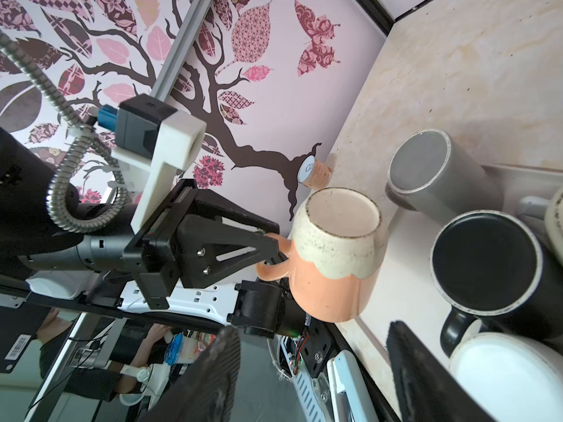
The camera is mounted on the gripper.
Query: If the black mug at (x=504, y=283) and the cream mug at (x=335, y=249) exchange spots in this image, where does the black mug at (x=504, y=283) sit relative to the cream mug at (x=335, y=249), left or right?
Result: left
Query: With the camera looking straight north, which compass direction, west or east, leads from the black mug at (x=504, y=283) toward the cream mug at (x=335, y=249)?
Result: west
